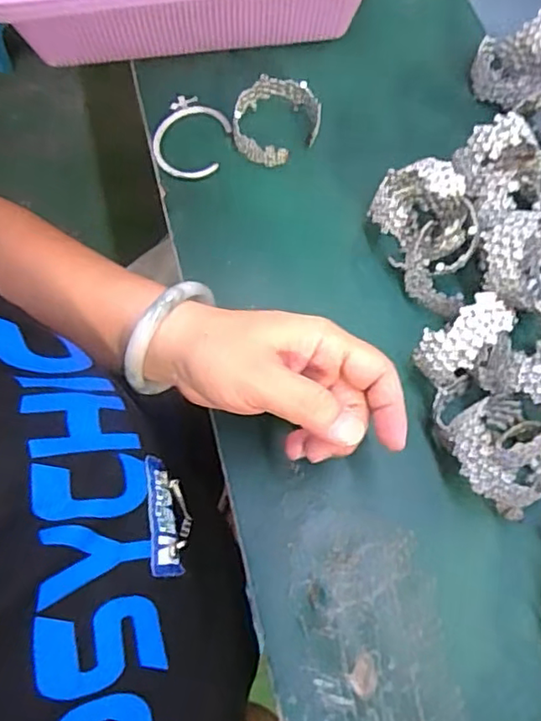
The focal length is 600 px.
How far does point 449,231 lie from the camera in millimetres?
371

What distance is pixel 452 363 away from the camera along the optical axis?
1.103ft

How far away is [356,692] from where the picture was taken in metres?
0.325

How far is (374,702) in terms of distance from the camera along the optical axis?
1.060 feet

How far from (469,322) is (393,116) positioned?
20.7 cm

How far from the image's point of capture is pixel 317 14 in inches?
16.62

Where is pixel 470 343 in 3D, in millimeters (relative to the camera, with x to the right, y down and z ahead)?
(110, -10, 330)

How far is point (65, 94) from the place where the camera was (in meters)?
1.310

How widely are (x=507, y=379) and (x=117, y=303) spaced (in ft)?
0.744

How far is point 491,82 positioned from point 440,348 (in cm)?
23.5

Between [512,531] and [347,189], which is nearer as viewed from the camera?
[512,531]

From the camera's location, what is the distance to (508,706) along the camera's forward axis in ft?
1.070

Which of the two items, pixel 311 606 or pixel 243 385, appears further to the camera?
pixel 311 606

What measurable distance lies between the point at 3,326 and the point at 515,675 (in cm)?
31.5

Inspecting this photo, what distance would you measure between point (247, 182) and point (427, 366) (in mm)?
192

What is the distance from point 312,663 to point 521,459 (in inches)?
6.23

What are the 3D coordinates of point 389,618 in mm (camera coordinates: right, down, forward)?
(66, 142, 338)

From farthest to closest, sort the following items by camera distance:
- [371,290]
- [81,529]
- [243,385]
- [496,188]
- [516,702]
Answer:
[371,290] > [496,188] > [516,702] > [243,385] > [81,529]

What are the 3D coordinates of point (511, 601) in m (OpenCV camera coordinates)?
(0.134, 0.134, 0.342)

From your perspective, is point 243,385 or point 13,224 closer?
point 243,385

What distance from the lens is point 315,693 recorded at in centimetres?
32.6

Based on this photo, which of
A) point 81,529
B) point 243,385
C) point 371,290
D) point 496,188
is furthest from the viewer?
point 371,290

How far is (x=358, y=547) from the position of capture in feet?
1.149
